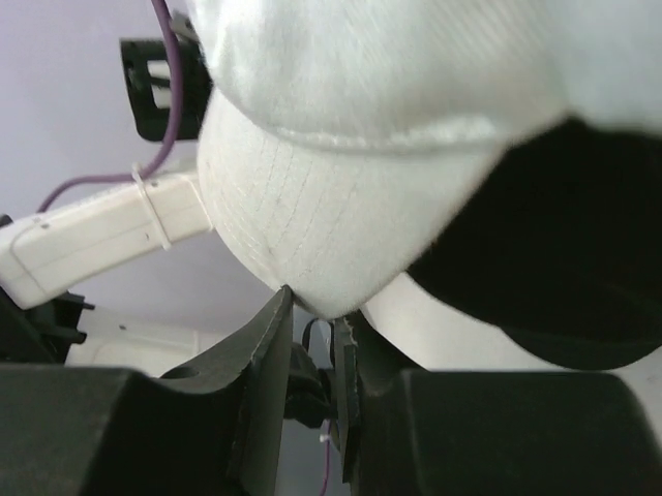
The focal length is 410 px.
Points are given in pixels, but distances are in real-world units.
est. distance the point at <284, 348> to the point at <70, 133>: 58.4 cm.
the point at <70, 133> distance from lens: 54.6 cm.
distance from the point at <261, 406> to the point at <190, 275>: 68.9 cm.
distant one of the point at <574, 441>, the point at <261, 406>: The point at <261, 406>.
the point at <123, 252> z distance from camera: 32.4 cm.
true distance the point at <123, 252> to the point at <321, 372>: 28.2 cm.
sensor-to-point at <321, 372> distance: 50.7 cm.
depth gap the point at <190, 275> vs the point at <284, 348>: 61.1 cm.
